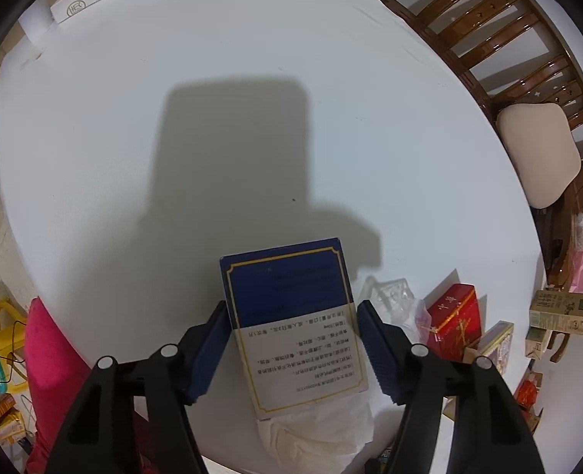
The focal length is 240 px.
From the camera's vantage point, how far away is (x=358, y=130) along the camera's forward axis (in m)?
0.149

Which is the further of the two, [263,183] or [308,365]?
[263,183]

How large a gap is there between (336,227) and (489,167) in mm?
224

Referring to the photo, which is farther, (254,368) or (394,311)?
(394,311)

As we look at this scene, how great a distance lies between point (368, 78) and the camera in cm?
15.6

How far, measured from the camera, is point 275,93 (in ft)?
0.447

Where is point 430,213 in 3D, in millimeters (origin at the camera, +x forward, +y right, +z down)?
(160, 108, -19)

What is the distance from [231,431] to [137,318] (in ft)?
0.322

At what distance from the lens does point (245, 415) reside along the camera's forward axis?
12.0 cm

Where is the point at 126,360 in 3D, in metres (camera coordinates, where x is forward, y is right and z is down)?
(0.106, -0.104, 0.076)

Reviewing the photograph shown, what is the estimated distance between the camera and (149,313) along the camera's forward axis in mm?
112

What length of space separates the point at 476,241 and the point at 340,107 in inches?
6.86

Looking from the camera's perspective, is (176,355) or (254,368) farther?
(254,368)

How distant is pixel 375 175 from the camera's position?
0.489ft

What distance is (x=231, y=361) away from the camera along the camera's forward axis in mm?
121

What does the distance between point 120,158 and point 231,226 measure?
0.281ft

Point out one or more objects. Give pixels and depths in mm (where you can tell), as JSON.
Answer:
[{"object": "blue-and-white box", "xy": [293, 324], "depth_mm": 102}, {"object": "crumpled white tissue", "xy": [320, 439]}, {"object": "white round table", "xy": [181, 139], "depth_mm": 121}]

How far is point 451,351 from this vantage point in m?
0.134
